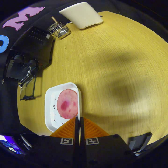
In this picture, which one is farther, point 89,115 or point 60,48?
point 60,48

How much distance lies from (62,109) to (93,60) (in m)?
0.171

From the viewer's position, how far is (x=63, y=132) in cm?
8.3

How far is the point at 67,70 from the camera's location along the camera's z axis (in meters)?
0.237

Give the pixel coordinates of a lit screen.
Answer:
(7, 142)

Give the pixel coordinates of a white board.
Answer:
(82, 13)

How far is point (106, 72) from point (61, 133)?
0.166m

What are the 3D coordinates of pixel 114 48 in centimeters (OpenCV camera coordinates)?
(8.3, -11.1, 17.2)

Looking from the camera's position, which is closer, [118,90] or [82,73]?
[118,90]

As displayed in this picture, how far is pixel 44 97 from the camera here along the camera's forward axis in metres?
0.278

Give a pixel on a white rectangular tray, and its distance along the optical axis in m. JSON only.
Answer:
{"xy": [50, 109], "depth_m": 0.219}

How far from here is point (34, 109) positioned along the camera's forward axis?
1.028ft

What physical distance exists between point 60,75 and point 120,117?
22.9 centimetres

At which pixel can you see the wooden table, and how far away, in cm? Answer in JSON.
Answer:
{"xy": [116, 70], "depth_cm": 16.4}

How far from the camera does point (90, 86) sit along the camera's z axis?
18.9cm

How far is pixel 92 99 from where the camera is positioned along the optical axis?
0.592 ft

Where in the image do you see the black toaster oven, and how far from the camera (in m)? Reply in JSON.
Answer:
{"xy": [31, 46], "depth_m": 0.215}

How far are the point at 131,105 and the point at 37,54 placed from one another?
0.355 meters

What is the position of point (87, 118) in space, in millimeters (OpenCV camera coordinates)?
(11, 101, 178)

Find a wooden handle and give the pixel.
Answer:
(54, 19)

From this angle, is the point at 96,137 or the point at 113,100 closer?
the point at 96,137

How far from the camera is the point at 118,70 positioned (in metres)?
0.161

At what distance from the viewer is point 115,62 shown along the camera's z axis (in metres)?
0.167
